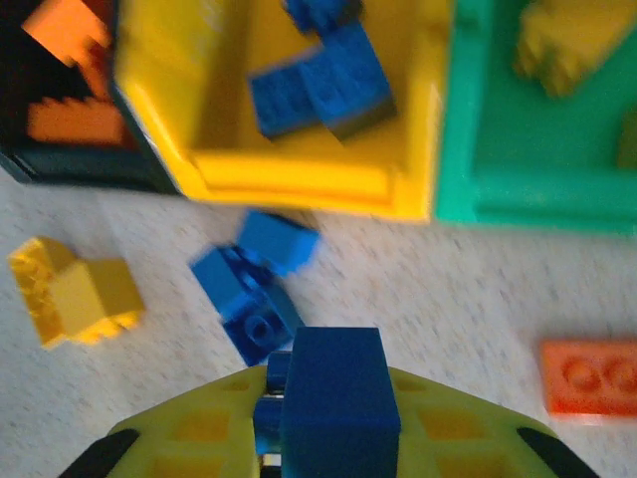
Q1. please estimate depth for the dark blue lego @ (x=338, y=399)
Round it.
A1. 7 cm

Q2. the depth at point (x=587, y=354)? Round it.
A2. 17 cm

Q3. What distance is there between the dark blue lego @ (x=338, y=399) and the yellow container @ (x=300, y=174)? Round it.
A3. 12 cm

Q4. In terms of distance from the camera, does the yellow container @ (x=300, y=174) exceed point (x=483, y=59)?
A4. yes

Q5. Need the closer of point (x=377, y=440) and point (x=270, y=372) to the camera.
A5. point (x=377, y=440)

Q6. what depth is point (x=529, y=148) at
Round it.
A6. 18 cm

